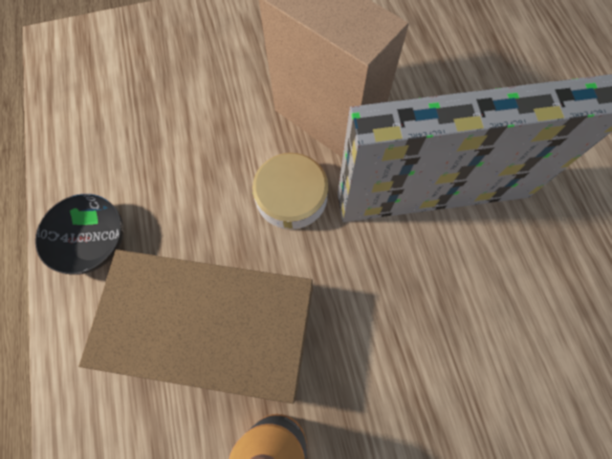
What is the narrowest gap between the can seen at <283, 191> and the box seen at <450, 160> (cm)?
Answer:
Approx. 1.3 centimeters
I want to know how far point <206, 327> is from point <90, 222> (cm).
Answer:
Approx. 20.9 centimeters
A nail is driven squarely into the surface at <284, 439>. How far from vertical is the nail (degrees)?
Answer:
Approx. 59°
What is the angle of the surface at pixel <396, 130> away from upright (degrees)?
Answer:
Approx. 90°
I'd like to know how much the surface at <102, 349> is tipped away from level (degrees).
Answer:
Approx. 0°
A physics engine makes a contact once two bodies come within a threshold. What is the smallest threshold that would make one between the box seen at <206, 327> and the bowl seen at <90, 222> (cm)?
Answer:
Approx. 1.5 centimeters
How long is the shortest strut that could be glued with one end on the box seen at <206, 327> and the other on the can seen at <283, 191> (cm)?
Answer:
Approx. 6.3 centimeters
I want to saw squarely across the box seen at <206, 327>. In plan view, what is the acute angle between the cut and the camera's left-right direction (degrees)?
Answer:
Approx. 78°
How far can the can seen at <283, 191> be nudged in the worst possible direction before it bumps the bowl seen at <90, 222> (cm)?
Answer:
Approx. 14.8 centimeters
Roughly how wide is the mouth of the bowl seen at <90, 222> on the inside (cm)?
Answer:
Approx. 9.0 centimeters
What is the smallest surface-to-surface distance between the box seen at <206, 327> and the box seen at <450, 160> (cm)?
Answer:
Approx. 8.6 centimeters
